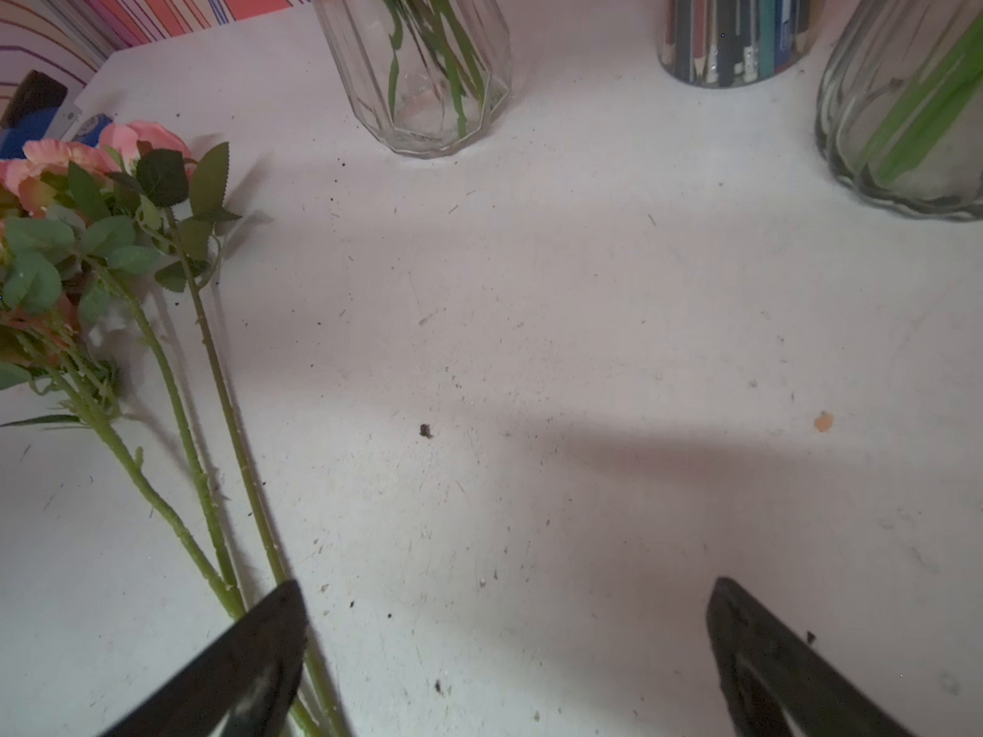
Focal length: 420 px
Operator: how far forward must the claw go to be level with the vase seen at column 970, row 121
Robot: 10.4 cm.
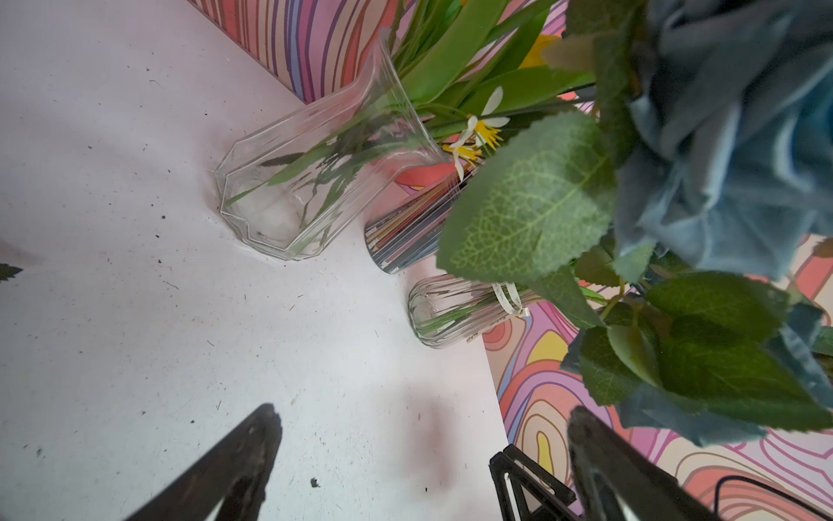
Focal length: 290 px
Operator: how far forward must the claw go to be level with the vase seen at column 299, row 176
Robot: 16.6 cm.
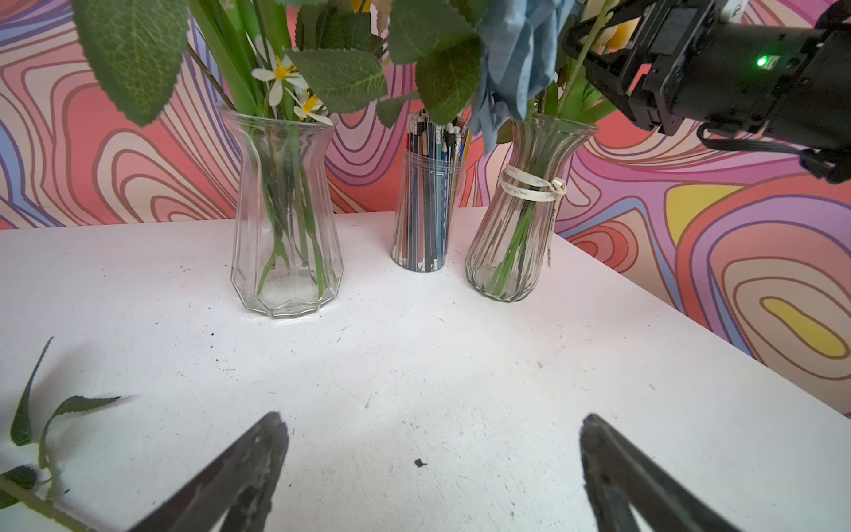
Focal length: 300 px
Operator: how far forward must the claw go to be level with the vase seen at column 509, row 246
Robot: 27.7 cm.
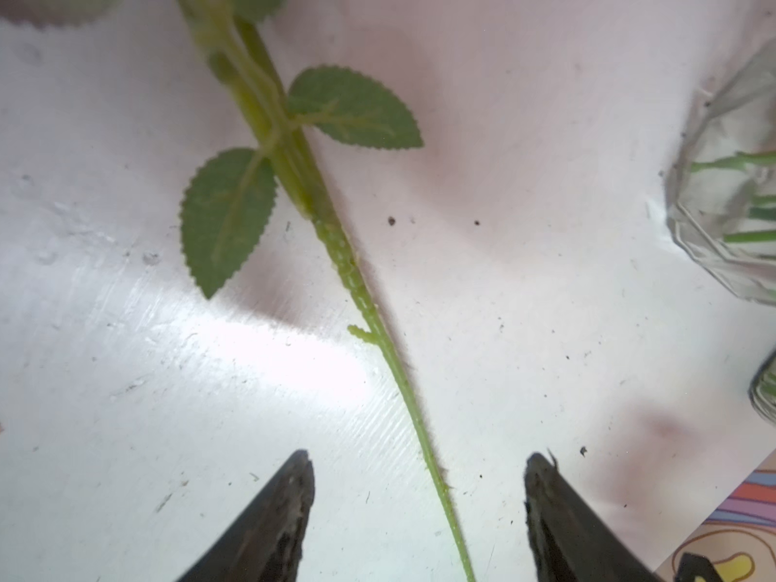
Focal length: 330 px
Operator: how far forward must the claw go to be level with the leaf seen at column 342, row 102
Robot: 4.2 cm.
